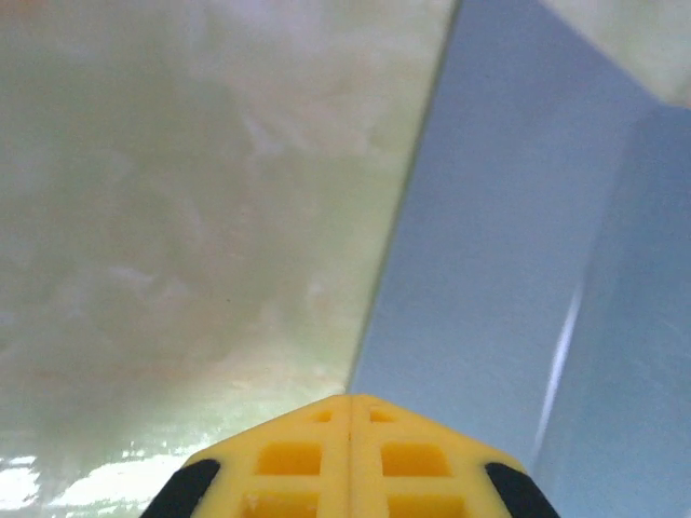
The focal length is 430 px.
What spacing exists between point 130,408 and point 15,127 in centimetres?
6.4

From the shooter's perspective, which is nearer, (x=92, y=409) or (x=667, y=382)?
(x=92, y=409)

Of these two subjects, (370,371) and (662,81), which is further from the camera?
(662,81)

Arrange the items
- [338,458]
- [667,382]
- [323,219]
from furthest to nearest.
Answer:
[667,382] > [323,219] > [338,458]

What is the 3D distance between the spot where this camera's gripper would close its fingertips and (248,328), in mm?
31

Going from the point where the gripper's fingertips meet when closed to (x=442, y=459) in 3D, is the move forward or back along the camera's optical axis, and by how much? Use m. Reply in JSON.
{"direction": "back", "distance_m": 0.027}

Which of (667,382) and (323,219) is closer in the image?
(323,219)

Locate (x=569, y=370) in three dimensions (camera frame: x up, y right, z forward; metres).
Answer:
(-0.044, 0.089, 0.167)

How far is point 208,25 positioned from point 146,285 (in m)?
0.061

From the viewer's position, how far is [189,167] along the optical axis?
98 millimetres

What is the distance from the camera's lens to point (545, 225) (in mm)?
152

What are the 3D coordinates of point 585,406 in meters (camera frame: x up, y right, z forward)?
(-0.061, 0.099, 0.173)

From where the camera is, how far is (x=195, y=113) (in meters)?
0.097

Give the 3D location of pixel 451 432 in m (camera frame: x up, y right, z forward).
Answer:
(-0.030, 0.019, 0.074)

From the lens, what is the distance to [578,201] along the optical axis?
15.8cm

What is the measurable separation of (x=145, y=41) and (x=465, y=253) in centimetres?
10.4

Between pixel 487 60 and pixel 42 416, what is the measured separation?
0.496 ft

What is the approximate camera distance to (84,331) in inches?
3.62

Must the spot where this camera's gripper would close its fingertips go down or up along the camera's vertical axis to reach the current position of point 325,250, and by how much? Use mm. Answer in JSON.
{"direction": "up", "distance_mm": 32}

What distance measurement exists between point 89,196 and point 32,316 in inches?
1.08

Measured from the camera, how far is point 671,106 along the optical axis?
0.582 feet

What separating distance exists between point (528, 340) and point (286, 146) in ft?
0.365

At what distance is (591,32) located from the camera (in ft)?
0.497

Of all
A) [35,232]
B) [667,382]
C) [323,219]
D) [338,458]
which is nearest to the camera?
[338,458]

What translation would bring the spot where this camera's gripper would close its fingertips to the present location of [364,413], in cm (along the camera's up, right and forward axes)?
(0.0, 0.3, -1.4)

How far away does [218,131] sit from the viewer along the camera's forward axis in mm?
99

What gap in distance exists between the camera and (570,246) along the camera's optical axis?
15.9 cm
